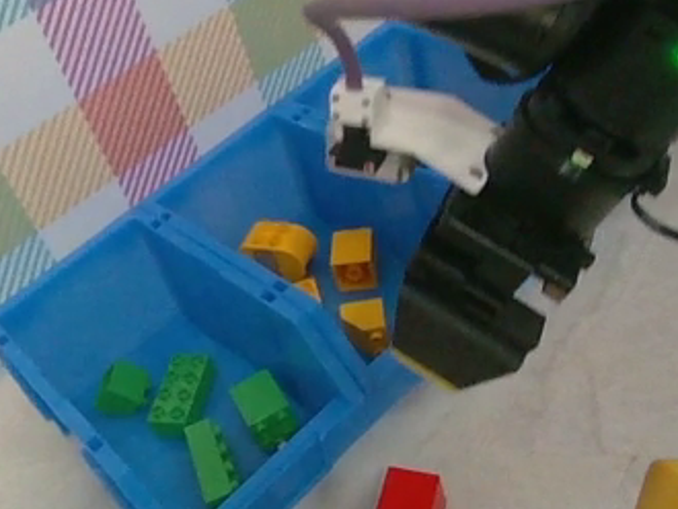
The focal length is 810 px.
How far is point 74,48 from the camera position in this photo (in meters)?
0.653

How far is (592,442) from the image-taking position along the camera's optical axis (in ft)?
1.751

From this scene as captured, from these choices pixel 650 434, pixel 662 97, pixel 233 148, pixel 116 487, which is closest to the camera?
pixel 662 97

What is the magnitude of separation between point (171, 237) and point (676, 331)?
13.97 inches

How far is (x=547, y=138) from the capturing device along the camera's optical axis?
32.8cm

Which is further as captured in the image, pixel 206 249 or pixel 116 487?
pixel 206 249

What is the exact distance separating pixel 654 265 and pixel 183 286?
352mm

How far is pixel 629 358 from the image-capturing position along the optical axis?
1.879 feet

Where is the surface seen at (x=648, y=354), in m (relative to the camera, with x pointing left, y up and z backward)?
(-0.203, -0.065, -0.573)

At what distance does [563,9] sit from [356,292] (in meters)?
0.403

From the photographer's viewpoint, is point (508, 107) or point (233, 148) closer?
point (233, 148)

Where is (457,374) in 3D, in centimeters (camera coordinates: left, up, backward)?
(-5.1, -5.3, -37.1)

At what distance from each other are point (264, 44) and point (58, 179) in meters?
0.247

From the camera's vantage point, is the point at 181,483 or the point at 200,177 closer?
the point at 181,483

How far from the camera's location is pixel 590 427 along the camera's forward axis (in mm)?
541

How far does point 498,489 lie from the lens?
0.522 m

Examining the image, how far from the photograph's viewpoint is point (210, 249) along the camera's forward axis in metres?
0.572

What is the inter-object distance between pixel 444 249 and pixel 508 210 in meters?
0.032

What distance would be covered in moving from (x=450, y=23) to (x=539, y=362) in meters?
0.344

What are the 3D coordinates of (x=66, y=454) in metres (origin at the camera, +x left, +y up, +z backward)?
(0.210, -0.156, -0.611)

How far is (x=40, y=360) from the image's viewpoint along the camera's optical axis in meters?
0.602

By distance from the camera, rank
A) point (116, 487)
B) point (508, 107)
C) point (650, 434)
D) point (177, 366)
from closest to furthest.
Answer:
point (116, 487)
point (650, 434)
point (177, 366)
point (508, 107)

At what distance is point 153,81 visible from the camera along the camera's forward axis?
72.0cm
